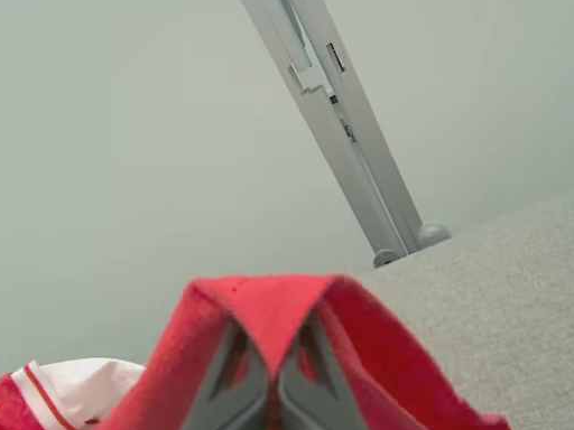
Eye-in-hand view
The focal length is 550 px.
From the lens, the surface at (325, 104) is about sixty-eight centimetres away.
The distance from the camera to the surface at (234, 404) is eight centimetres.
The photo places the surface at (373, 256) at a depth of seventy-five centimetres.
The surface at (52, 12) is at a depth of sixty-seven centimetres.
The z-distance from the camera to the surface at (267, 33) is sixty-six centimetres.
